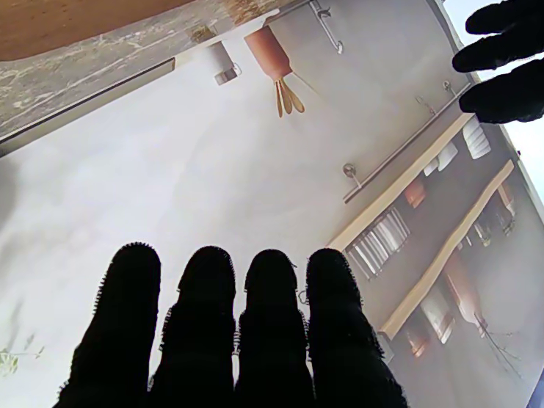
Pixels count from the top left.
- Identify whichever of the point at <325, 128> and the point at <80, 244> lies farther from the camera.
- The point at <325, 128> is further away.
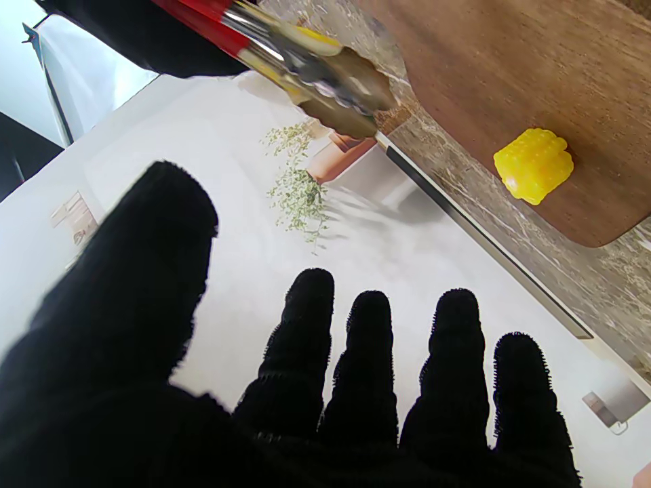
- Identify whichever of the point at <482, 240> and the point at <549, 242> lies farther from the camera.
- The point at <482, 240> is further away.
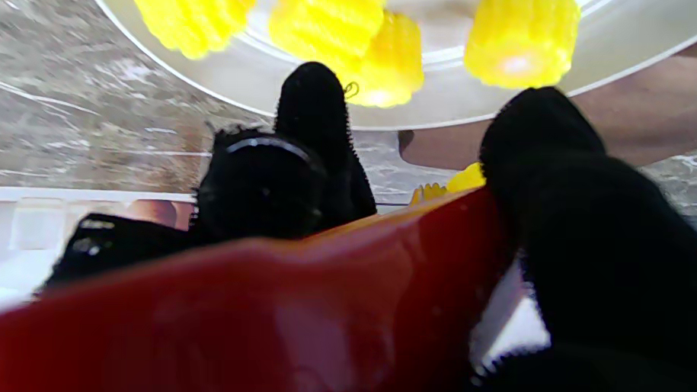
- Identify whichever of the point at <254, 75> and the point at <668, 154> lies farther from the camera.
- The point at <668, 154> is further away.
